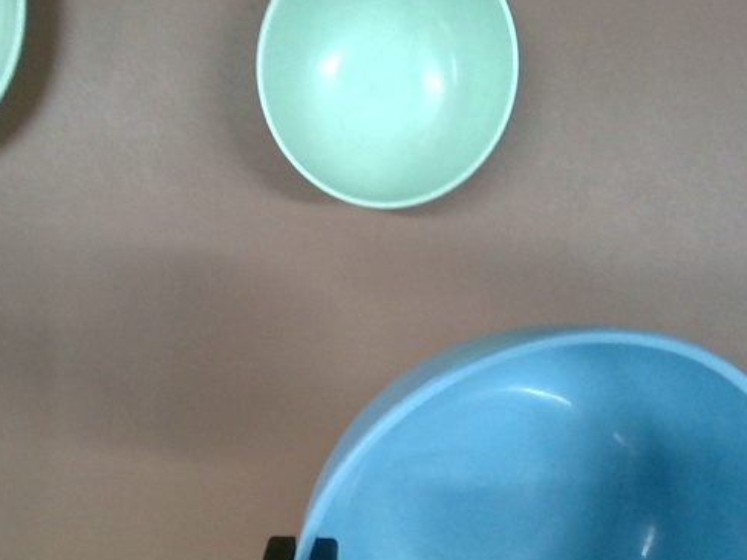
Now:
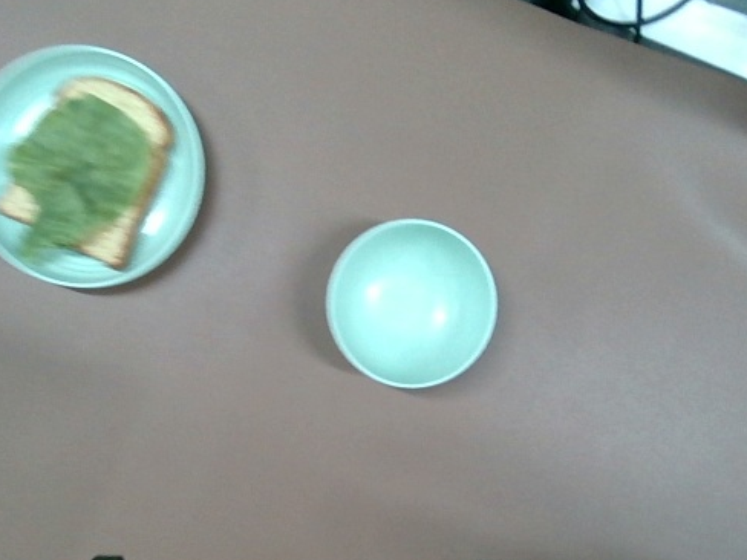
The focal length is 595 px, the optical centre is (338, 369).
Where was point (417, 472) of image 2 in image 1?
[438, 320]
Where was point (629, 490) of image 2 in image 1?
[730, 286]
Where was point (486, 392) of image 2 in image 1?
[516, 191]
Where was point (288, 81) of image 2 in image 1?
out of view
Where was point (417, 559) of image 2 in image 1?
hidden
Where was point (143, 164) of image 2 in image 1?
out of view
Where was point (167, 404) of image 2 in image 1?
[88, 301]
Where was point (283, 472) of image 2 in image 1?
[264, 356]
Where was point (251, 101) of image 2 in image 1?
out of view
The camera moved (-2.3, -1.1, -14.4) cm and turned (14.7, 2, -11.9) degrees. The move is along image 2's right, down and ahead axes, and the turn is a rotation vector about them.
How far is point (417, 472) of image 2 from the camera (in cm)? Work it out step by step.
In image 1: (438, 320)
Lens distortion: small
With the camera's turn undone = (438, 320) rotated by (-14.7, -2, 11.9) degrees = (410, 493)
Parallax in y = 493 − 472 = 21 px
Pixels from centre = 493 − 369 = 124 px
Depth = (focal length × move down − pixels from centre × move ahead) ÷ parallax = (595 × (-1.1) − 124 × (-14.4)) ÷ 21 = (-654.5 − (-1785.6)) ÷ 21 = 1131.1 ÷ 21 = 53.9 cm
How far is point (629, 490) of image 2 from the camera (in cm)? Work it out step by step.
In image 1: (730, 286)
Lens distortion: small
With the camera's turn undone = (730, 286) rotated by (-14.7, -2, 11.9) degrees = (699, 519)
Parallax in x = 699 − 629 = 70 px
Pixels from centre = 699 − 338 = 361 px
Depth = (focal length × move right − pixels from centre × move ahead) ÷ parallax = (595 × (-2.3) − 361 × (-14.4)) ÷ 70 = (-1368.5 − (-5198.4)) ÷ 70 = 3829.9 ÷ 70 = 54.7 cm
